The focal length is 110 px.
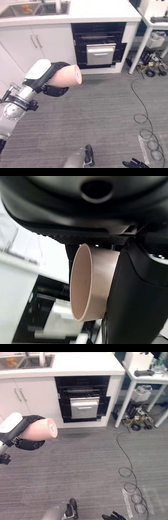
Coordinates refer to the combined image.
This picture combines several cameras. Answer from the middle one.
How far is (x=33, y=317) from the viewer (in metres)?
0.89

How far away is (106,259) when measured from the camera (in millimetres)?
95

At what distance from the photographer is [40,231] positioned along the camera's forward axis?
0.07 meters

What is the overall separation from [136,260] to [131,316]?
36mm

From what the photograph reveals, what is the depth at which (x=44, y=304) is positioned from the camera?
0.89m

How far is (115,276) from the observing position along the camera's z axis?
72mm

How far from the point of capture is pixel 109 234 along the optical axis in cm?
6.2

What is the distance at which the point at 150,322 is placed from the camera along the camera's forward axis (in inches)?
2.30

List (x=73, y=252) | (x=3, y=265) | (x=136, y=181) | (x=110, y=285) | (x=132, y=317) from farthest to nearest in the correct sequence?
(x=3, y=265) → (x=73, y=252) → (x=110, y=285) → (x=132, y=317) → (x=136, y=181)

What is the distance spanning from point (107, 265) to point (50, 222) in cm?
5.6

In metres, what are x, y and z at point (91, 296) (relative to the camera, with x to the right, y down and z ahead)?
(0.006, 0.030, 0.085)

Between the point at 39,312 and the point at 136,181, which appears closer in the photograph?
the point at 136,181

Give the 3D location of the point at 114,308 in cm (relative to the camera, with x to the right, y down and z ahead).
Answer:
(2.2, 3.5, 7.2)

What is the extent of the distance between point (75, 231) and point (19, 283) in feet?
3.28

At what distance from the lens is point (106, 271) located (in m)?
0.09

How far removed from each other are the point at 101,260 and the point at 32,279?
96.6 cm

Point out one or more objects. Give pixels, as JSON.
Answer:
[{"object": "cup", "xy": [89, 281]}]

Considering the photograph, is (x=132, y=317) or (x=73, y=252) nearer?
(x=132, y=317)
